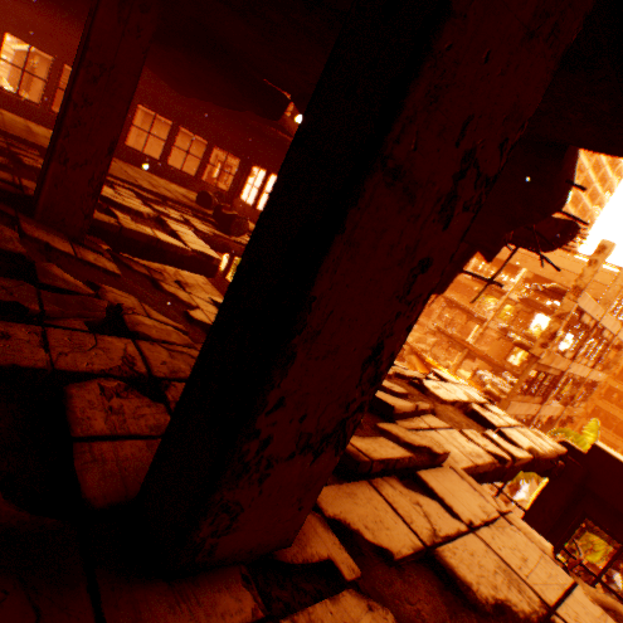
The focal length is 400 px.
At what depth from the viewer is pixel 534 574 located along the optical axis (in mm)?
2429

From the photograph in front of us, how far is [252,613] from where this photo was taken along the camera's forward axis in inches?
56.8

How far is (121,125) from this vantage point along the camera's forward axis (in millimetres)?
5072

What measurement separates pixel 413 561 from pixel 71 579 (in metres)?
1.64

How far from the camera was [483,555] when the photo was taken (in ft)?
7.82

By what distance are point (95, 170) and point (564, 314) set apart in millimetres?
19517

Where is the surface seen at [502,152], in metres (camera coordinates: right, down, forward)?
(0.67, -0.55, 1.39)

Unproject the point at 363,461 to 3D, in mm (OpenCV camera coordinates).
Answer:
(342, 981, 2591)

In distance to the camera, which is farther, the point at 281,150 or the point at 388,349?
the point at 281,150

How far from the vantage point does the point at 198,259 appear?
21.8ft

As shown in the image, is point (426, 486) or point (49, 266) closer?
point (426, 486)

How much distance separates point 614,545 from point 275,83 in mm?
30939

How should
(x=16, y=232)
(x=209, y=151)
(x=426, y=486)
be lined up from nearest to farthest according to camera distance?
(x=426, y=486), (x=16, y=232), (x=209, y=151)

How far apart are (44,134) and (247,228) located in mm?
6041

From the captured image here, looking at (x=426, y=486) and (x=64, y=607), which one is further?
(x=426, y=486)

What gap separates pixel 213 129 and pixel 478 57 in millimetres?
15826

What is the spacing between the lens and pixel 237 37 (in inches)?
192

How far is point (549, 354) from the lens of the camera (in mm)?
19266

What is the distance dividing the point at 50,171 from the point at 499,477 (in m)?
6.23

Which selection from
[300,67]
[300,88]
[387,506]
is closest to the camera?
[387,506]

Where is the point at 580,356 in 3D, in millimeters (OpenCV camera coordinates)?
(15881, 2693, 22991)

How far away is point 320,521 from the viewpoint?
6.70 feet

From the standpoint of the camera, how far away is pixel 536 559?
260cm
